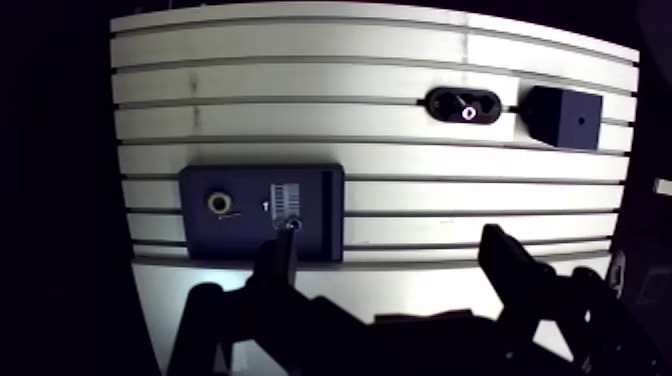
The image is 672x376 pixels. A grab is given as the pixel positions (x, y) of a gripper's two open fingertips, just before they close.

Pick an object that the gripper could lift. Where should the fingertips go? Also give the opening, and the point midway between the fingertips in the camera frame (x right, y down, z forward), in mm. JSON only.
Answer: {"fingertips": [[553, 149], [558, 82]], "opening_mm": 90, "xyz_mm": [309, -100, 430]}

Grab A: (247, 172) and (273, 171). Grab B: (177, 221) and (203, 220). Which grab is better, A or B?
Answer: B

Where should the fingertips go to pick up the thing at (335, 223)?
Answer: [[260, 158], [261, 184]]

